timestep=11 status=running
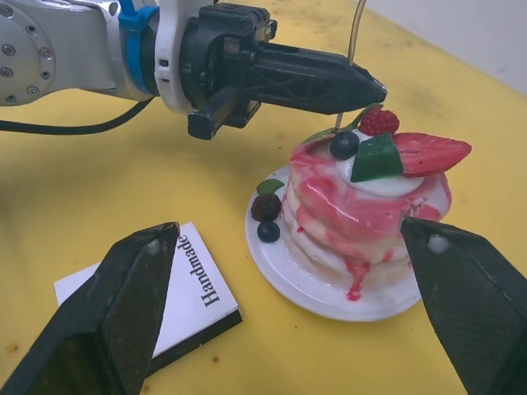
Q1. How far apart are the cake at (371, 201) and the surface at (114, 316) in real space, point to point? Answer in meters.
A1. 0.113

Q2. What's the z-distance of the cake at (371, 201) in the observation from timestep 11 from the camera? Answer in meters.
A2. 0.142

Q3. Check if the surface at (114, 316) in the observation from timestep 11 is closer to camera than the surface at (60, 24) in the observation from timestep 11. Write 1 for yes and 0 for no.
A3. 1

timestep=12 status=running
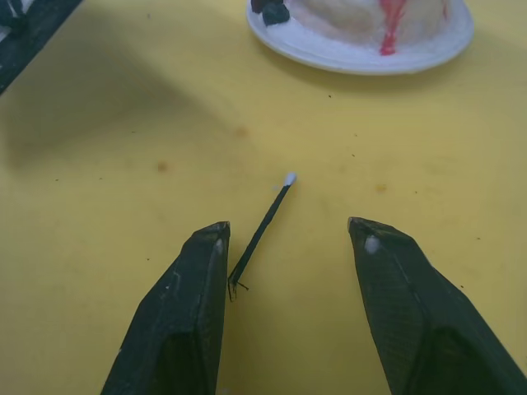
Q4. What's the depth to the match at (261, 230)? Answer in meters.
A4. 0.108

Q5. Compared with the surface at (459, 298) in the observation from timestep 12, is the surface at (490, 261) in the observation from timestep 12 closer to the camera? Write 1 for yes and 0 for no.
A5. 0

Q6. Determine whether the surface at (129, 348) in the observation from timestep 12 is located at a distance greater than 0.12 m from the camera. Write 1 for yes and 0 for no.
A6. 0

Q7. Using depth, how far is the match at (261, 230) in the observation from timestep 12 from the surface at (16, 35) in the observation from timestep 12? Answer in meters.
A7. 0.101

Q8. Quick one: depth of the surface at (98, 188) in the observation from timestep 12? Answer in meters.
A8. 0.119

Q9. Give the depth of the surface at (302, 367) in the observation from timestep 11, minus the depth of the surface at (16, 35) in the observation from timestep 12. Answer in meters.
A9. 0.064

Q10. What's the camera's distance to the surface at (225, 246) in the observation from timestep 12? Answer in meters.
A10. 0.088

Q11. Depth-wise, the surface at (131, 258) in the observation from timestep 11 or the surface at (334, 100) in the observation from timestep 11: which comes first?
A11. surface at (131, 258) in the observation from timestep 11

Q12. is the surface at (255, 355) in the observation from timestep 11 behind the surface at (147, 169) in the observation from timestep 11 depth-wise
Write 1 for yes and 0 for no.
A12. 0

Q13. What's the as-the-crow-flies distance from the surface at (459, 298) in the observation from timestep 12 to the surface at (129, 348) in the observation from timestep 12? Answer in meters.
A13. 0.063

